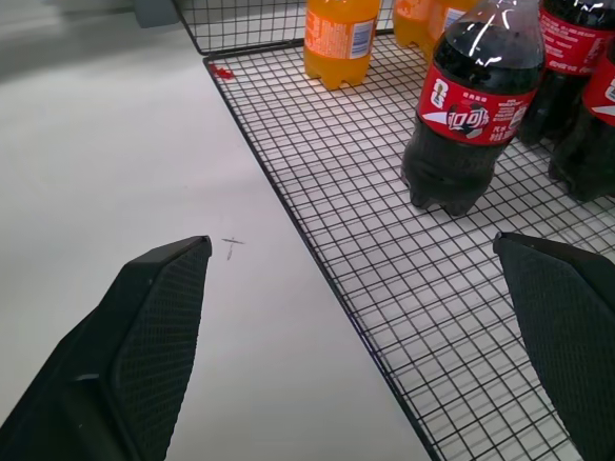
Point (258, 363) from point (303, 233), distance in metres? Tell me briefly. It's about 0.091 m.
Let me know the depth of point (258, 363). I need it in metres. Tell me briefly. I'd say 0.210 m.
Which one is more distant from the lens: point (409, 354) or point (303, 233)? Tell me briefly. Point (303, 233), by depth.
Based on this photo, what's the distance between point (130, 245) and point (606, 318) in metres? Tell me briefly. Best guess: 0.243 m.
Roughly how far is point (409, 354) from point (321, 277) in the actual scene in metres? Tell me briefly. Around 0.066 m, point to point.
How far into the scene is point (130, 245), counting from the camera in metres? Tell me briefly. Estimated at 0.252 m.
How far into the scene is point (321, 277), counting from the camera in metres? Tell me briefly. Close to 0.248 m.
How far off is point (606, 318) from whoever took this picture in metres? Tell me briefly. Point (606, 318) sits about 0.065 m away.
